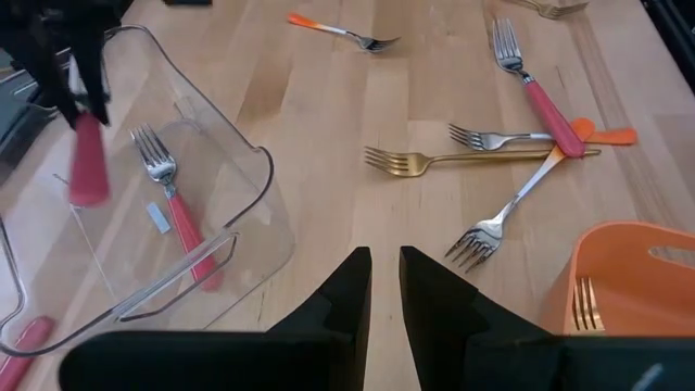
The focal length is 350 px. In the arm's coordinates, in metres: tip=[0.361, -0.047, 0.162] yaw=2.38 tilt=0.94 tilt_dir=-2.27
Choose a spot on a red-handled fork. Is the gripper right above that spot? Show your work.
Red-handled fork: pixel (507, 53)
Where the gripper would land: (385, 357)
Offset right in the picture ≈ 0.155 m
Offset up in the picture ≈ 0.311 m
Picture right, in the arm's axes = (cos(yaw), sin(yaw)) = (cos(2.38), sin(2.38)) = (-0.724, 0.690)
Picture up, in the arm's axes = (-sin(yaw), cos(yaw)) = (-0.690, -0.724)
Move = offset right * picture right + offset up * picture up = 0.155 * (-0.724, 0.690) + 0.311 * (-0.690, -0.724) = (-0.327, -0.118) m
New position = tip + move = (0.361, -0.047) + (-0.327, -0.118) = (0.034, -0.165) m
Distance to move = sqrt((-0.327)^2 + (-0.118)^2) = 0.348 m
Lined up (within 0.02 m)? 0.348 >= 0.02, so no
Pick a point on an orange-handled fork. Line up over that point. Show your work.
Orange-handled fork: pixel (373, 45)
Where the gripper would land: (385, 357)
Offset right in the picture ≈ 0.004 m
Offset up in the picture ≈ 0.351 m
Picture right, in the arm's axes = (cos(yaw), sin(yaw)) = (cos(2.38), sin(2.38)) = (-0.724, 0.690)
Picture up, in the arm's axes = (-sin(yaw), cos(yaw)) = (-0.690, -0.724)
Move = offset right * picture right + offset up * picture up = 0.004 * (-0.724, 0.690) + 0.351 * (-0.690, -0.724) = (-0.245, -0.251) m
New position = tip + move = (0.361, -0.047) + (-0.245, -0.251) = (0.116, -0.298) m
Distance to move = sqrt((-0.245)^2 + (-0.251)^2) = 0.351 m
Lined up to begin with (within 0.02 m)? 0.351 >= 0.02, so no
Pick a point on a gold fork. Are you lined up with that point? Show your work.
Gold fork: pixel (404, 164)
Where the gripper would land: (385, 357)
Offset right in the picture ≈ 0.027 m
Offset up in the picture ≈ 0.166 m
Picture right, in the arm's axes = (cos(yaw), sin(yaw)) = (cos(2.38), sin(2.38)) = (-0.724, 0.690)
Picture up, in the arm's axes = (-sin(yaw), cos(yaw)) = (-0.690, -0.724)
Move = offset right * picture right + offset up * picture up = 0.027 * (-0.724, 0.690) + 0.166 * (-0.690, -0.724) = (-0.134, -0.102) m
New position = tip + move = (0.361, -0.047) + (-0.134, -0.102) = (0.227, -0.149) m
Distance to move = sqrt((-0.134)^2 + (-0.102)^2) = 0.168 m
Lined up (within 0.02 m)? 0.168 >= 0.02, so no
